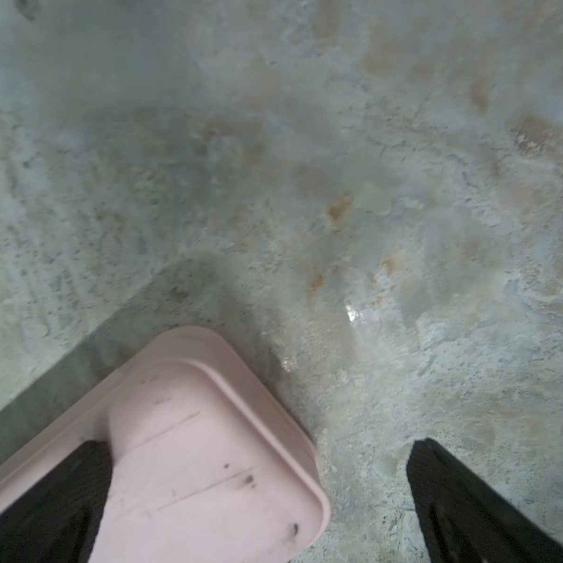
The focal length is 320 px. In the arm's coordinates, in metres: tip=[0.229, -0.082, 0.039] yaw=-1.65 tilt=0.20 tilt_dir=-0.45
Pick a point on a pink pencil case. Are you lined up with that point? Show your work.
Pink pencil case: at (216, 493)
Spot straight below the gripper: (249, 446)
Gap right in the picture ≈ -0.011 m
Gap up in the picture ≈ -0.017 m
Picture right, in the arm's axes = (cos(yaw), sin(yaw)) = (cos(-1.65), sin(-1.65)) = (-0.079, -0.997)
Picture up, in the arm's axes = (-sin(yaw), cos(yaw)) = (0.997, -0.079)
Move = gap right * picture right + gap up * picture up = -0.011 * (-0.079, -0.997) + (-0.017) * (0.997, -0.079) = (-0.016, 0.012) m
Target = tip + move = (0.229, -0.082) + (-0.016, 0.012) = (0.213, -0.070) m
Length of the move = sqrt((-0.016)^2 + 0.012^2) = 0.02000 m
Lined up (within 0.02 m)? 0.02000 >= 0.02, so no
